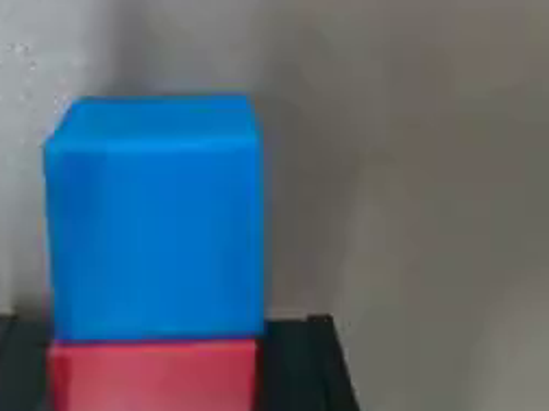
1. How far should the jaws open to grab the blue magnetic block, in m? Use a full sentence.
Measured across, the blue magnetic block comes to 0.033 m.
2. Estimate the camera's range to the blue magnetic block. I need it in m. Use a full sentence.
The blue magnetic block is at a depth of 0.132 m.
